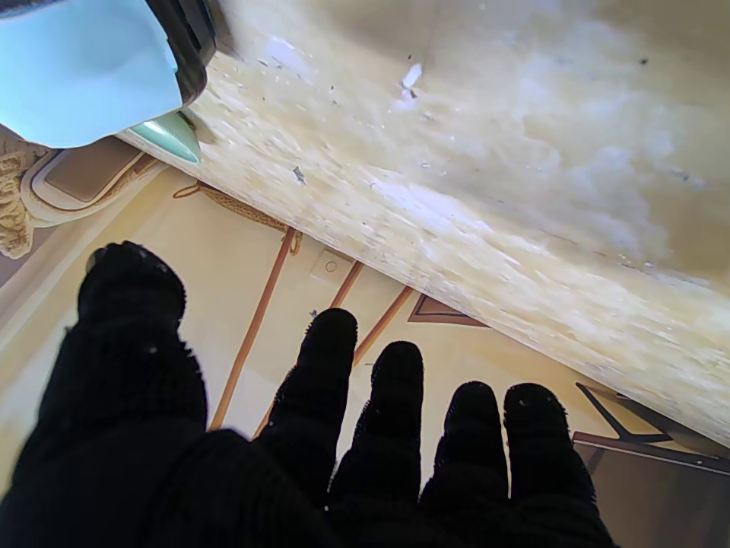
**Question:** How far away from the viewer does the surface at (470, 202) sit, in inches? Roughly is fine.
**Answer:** ~7 inches

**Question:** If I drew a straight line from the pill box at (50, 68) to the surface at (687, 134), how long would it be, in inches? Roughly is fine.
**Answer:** ~6 inches

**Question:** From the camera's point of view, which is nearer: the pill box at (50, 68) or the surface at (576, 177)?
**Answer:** the pill box at (50, 68)

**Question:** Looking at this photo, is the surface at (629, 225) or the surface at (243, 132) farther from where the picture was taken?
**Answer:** the surface at (243, 132)

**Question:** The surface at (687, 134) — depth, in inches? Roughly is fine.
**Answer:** ~4 inches

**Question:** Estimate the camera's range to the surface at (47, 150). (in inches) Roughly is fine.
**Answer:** ~23 inches

